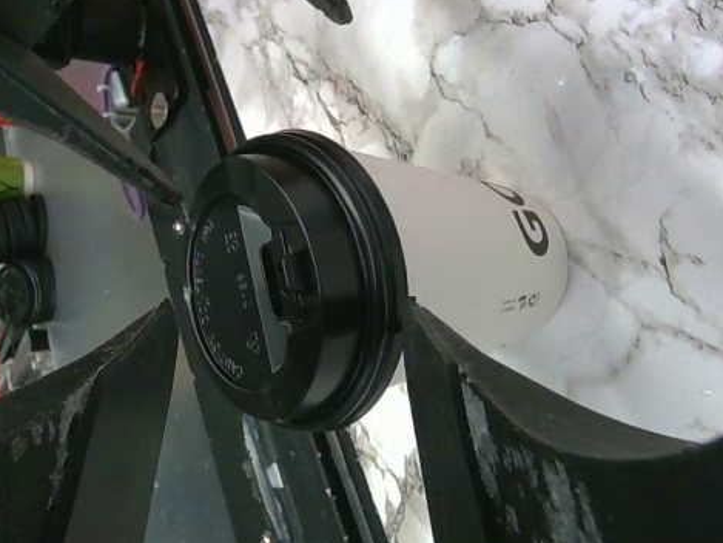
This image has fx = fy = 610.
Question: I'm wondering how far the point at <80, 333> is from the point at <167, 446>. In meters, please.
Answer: About 0.25 m

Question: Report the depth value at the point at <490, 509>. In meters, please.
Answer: About 0.08 m

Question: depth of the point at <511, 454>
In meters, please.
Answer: About 0.07 m

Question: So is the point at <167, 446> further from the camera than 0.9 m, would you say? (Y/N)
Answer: N

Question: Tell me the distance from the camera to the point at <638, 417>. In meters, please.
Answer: About 0.22 m

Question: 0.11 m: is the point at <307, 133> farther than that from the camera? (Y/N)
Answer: Y

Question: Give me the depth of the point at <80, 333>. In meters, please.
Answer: About 0.69 m

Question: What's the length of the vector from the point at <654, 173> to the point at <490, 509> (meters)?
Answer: About 0.17 m

